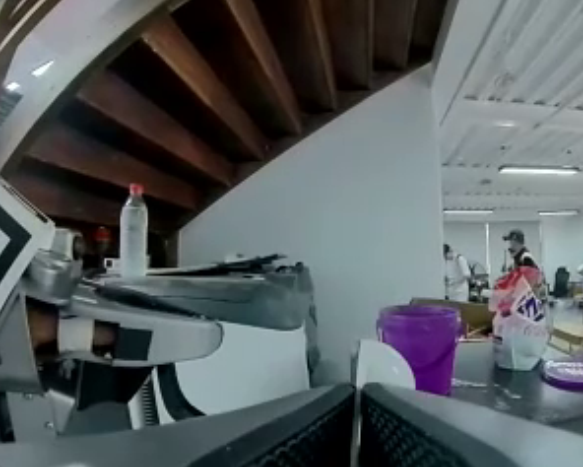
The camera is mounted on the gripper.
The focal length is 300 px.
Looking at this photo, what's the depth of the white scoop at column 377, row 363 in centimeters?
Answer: 12.4 centimeters.
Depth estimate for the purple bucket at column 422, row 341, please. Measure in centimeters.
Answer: 47.2 centimeters.
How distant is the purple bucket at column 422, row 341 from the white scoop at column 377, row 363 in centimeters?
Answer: 41.7 centimeters.
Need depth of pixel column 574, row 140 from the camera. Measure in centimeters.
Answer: 243.8 centimeters.
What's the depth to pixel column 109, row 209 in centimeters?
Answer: 151.7 centimeters.
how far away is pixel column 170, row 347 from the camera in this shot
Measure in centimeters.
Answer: 18.6 centimeters.
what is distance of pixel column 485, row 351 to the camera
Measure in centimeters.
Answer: 67.0 centimeters.
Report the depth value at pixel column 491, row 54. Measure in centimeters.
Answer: 162.0 centimeters.
